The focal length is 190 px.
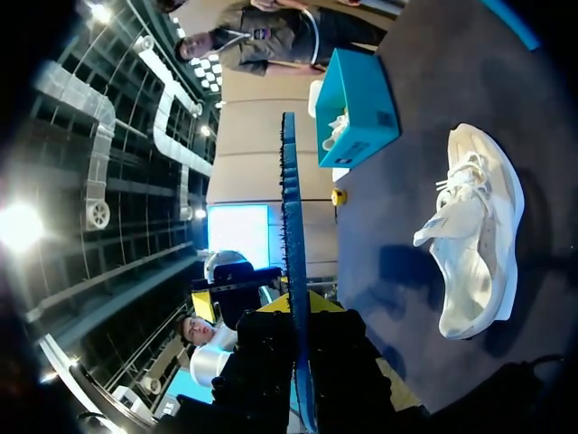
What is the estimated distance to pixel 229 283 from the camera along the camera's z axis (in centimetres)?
24.4

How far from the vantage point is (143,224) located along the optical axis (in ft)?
13.307

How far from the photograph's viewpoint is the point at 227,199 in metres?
1.974

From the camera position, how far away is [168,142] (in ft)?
14.218

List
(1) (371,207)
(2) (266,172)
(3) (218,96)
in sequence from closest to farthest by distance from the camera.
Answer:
(1) (371,207), (2) (266,172), (3) (218,96)

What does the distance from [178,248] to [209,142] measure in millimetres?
4044

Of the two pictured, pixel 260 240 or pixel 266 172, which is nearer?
pixel 260 240

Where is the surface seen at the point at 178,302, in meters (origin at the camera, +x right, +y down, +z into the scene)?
(-4.429, 2.872, 5.343)

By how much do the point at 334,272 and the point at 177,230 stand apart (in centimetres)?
589.4

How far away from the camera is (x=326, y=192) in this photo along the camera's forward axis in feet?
6.930

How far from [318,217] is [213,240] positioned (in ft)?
3.795

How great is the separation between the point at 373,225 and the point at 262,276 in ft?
1.426

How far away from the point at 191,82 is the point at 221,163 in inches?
212.78

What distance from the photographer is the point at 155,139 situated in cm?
374.7

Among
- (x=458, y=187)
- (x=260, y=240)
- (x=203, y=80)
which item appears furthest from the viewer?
(x=203, y=80)

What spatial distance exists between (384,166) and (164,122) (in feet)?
19.983

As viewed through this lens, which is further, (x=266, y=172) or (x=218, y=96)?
(x=218, y=96)

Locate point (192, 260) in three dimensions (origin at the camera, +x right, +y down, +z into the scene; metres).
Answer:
(-3.886, 1.372, 5.905)

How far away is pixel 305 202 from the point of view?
2.072 meters

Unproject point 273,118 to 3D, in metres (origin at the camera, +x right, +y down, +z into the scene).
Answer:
(-0.363, -1.315, 2.149)

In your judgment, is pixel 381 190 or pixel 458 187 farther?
pixel 381 190

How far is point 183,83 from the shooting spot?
4.123m

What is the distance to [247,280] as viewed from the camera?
0.256m
